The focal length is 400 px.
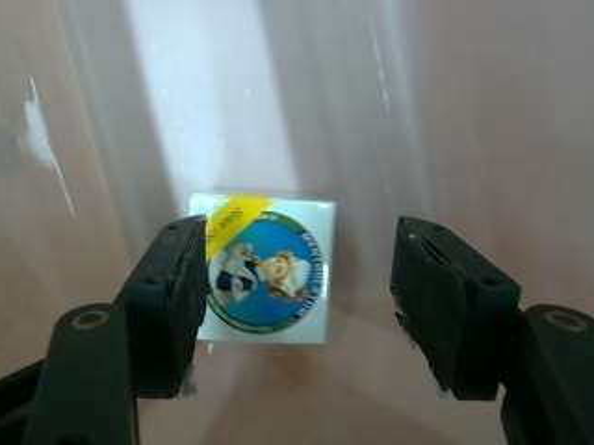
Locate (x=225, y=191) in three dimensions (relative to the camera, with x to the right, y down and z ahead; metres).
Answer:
(-0.032, -0.014, 0.179)

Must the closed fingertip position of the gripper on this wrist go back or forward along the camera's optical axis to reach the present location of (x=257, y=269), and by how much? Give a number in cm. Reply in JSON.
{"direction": "forward", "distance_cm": 4.5}

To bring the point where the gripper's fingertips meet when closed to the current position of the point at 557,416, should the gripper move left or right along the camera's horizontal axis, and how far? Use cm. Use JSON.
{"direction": "right", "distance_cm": 3.5}

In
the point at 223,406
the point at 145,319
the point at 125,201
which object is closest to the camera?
the point at 145,319

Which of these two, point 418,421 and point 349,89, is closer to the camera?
point 349,89

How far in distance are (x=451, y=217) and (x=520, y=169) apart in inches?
1.48

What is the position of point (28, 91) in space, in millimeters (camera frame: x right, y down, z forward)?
(-117, -57, 166)

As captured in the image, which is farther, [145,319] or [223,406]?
[223,406]

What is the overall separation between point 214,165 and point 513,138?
5.32 inches

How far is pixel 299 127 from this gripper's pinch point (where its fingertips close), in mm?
82

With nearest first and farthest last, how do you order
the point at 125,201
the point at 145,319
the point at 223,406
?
1. the point at 145,319
2. the point at 125,201
3. the point at 223,406

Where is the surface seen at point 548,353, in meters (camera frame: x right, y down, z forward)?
(0.038, 0.020, 0.063)

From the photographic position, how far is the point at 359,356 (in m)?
0.201

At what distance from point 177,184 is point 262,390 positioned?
0.110 metres

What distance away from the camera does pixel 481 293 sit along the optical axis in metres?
0.074

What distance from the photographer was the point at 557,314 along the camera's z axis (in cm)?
7.3

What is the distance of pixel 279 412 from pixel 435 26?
0.194 m

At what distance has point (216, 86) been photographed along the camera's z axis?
171 mm

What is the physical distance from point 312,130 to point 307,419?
0.468ft

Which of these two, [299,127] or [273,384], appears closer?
[299,127]

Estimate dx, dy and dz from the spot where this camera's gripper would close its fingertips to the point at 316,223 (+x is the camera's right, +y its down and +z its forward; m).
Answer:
(0.008, -0.008, 0.046)

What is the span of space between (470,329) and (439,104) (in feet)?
0.433

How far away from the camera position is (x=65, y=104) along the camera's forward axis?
16.8 centimetres

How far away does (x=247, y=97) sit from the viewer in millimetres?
173

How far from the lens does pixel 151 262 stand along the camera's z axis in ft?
0.264

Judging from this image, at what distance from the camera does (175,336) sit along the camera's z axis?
7.5cm

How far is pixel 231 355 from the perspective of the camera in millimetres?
196
